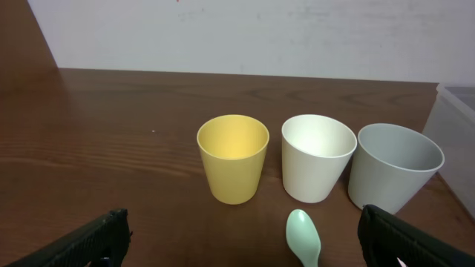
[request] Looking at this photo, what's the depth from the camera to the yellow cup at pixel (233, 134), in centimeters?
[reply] 29.3 cm.
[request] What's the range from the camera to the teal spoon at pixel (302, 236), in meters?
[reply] 0.239 m.
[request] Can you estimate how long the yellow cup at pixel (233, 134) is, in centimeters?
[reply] 10.1 cm.
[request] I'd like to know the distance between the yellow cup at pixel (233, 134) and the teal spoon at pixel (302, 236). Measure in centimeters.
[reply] 13.5 cm.
